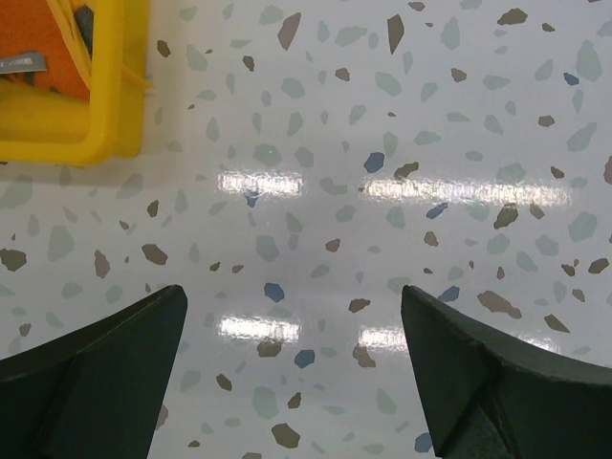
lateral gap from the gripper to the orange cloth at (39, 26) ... 18 cm left
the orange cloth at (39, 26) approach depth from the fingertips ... 20 cm
